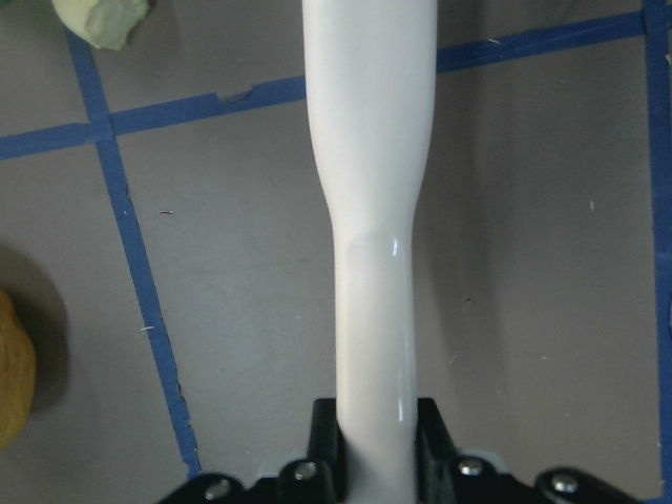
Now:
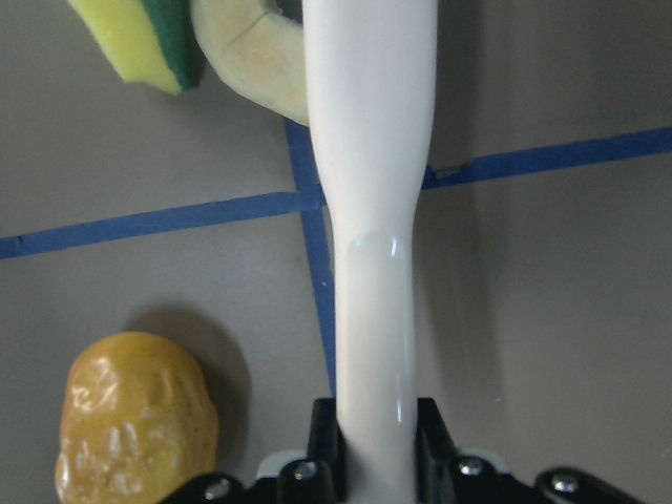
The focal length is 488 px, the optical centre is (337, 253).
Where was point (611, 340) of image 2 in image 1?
hidden
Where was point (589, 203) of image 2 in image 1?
hidden
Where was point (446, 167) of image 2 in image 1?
[231, 94]
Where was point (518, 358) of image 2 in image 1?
[316, 279]
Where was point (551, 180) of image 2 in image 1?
hidden
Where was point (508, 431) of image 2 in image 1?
[314, 348]
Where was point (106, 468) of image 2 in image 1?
out of view
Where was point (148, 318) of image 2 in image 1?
out of view
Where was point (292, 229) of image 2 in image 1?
[88, 160]
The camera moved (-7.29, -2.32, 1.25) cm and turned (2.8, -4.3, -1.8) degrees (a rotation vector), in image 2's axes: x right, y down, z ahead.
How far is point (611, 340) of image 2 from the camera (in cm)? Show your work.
Same point in image 1: hidden, so can't triangulate
Depth ~ 21.1 cm
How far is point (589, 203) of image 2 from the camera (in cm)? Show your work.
Same point in image 1: hidden, so can't triangulate
Depth ~ 20.1 cm
